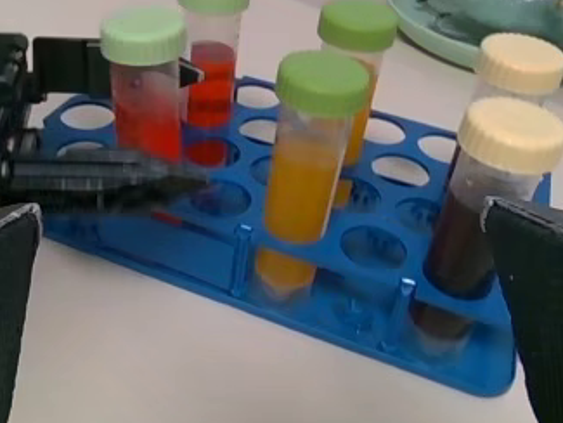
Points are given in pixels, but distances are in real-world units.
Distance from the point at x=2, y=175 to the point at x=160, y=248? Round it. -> 3 inches.
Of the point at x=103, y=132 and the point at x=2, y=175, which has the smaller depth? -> The point at x=2, y=175.
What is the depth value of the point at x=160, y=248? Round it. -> 12 inches.
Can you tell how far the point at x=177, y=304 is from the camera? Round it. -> 12 inches.
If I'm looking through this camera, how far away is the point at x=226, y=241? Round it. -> 11 inches.
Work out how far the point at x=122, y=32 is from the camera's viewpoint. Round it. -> 10 inches.
